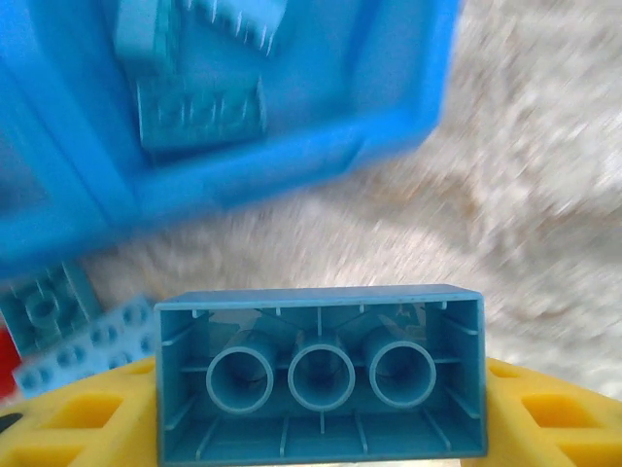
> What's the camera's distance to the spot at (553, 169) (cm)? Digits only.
24.8
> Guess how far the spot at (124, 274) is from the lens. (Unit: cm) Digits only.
20.1
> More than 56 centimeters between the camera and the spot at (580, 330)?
no
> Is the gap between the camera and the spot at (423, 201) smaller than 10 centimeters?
no
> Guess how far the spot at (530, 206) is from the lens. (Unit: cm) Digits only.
24.0
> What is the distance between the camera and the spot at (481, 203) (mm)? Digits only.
236
